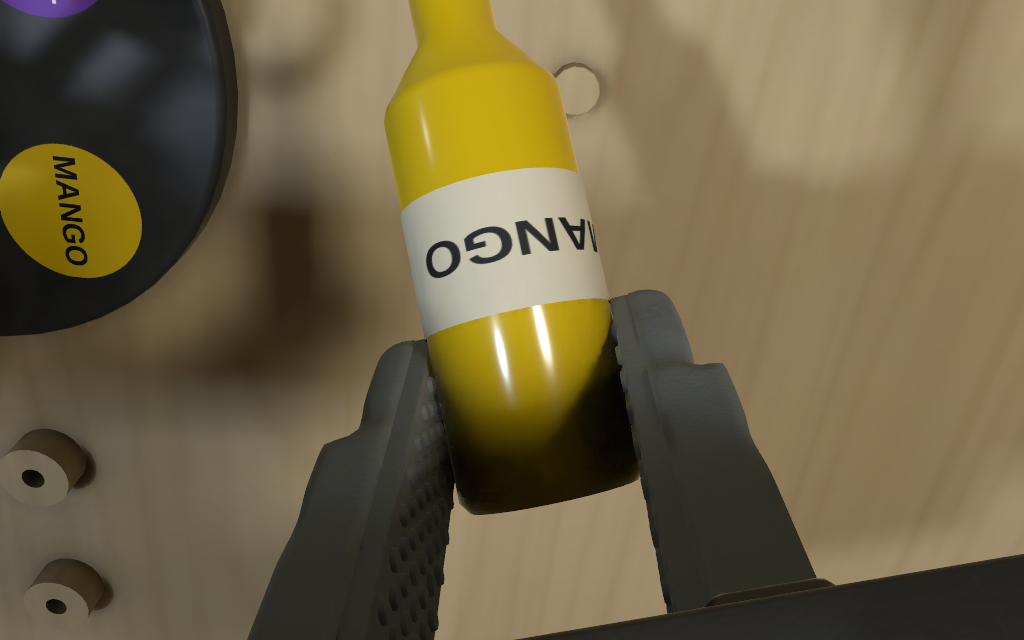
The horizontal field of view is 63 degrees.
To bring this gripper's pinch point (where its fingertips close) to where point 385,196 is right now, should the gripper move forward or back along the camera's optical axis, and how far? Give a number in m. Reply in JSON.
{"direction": "forward", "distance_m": 0.143}

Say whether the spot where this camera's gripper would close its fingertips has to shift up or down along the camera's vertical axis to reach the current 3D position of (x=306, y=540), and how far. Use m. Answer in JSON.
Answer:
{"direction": "down", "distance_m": 0.020}

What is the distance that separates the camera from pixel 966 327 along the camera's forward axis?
0.315 metres

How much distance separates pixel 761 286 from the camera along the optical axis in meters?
0.308

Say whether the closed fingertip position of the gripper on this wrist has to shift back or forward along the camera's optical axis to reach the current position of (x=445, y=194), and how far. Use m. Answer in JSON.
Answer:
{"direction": "back", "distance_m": 0.020}

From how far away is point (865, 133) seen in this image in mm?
283

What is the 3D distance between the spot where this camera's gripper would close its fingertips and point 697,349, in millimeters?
181

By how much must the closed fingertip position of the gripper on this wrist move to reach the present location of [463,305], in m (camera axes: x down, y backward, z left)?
(-0.010, 0.022, 0.011)

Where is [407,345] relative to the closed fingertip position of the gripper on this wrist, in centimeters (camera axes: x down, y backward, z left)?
(-0.3, 0.5, 2.2)

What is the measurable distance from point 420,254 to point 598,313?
3.1cm

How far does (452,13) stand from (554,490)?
0.082 meters

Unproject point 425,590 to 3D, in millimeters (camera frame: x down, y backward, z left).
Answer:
(36, -110, 11)

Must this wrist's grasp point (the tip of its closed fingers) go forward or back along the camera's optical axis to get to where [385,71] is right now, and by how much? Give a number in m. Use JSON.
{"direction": "forward", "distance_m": 0.124}

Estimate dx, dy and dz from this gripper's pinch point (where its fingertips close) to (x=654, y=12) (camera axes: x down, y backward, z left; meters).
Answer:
(-0.106, -0.114, -0.042)

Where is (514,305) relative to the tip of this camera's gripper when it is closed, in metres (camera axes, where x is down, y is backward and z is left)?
(-0.010, 0.024, 0.003)

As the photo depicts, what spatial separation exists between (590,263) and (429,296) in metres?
0.027

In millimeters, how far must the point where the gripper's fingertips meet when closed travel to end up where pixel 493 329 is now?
25

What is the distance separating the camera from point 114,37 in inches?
10.20

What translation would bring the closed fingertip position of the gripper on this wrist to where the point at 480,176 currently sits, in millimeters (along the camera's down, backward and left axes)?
(-31, 21, 9)

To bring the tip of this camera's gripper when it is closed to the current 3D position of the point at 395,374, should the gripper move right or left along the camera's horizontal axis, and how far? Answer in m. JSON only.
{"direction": "left", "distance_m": 0.023}
